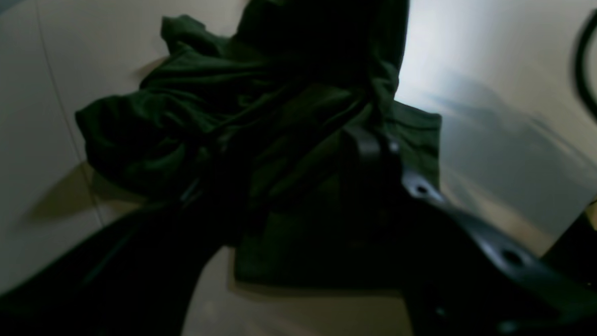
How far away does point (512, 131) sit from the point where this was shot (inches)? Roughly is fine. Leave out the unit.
10
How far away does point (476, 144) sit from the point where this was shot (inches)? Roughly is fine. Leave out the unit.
10
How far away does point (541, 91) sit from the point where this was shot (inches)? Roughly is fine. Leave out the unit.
12
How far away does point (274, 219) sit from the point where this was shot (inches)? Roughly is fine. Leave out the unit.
8
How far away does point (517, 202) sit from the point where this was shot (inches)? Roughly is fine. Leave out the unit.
9
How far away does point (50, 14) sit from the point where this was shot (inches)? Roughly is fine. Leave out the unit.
13
